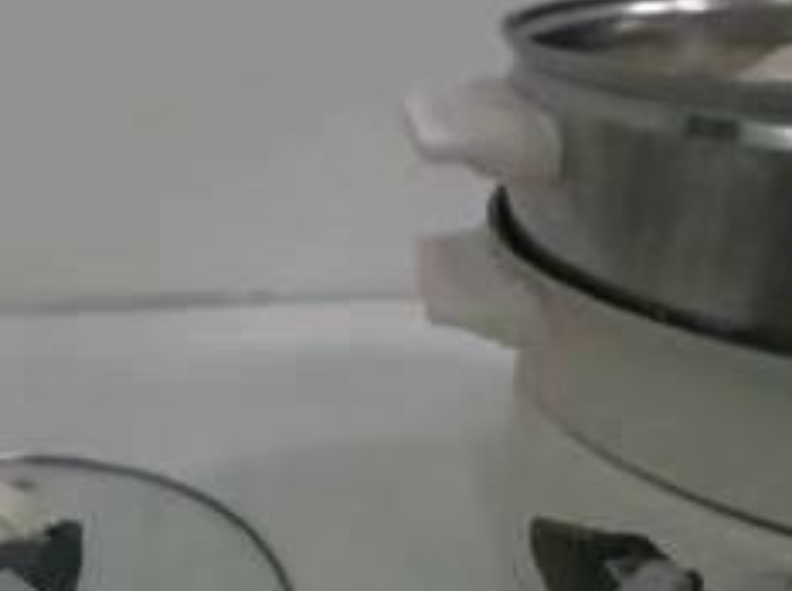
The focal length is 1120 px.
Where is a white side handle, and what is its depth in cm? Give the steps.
Pixel: (480, 127)
Endpoints: (409, 129), (555, 129)
Span in the image = 555 - 409 = 146 px
Real span ≈ 4.8 cm
Depth = focal length * real span / span in the image = 1120 * 4.8 / 146 = 36.8 cm
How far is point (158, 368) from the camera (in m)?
0.664
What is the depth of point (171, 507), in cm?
51.1
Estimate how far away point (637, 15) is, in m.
0.482
